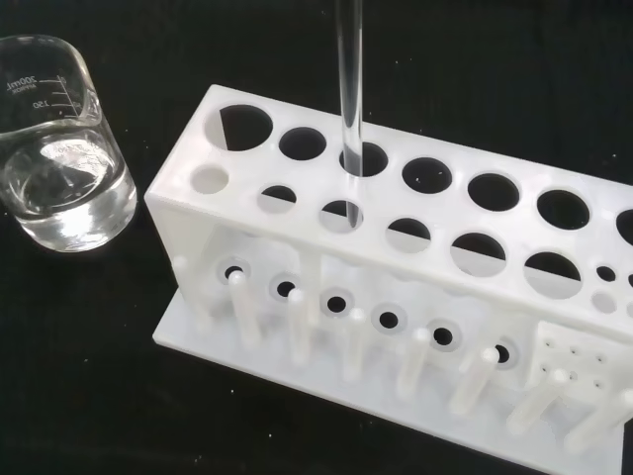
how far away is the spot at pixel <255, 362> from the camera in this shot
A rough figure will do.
30 centimeters
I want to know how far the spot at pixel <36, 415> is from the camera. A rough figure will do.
29 centimeters
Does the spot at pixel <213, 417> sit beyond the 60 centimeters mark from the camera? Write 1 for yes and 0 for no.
0
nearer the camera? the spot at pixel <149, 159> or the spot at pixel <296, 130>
the spot at pixel <296, 130>
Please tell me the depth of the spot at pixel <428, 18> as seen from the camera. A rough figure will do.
45 centimeters
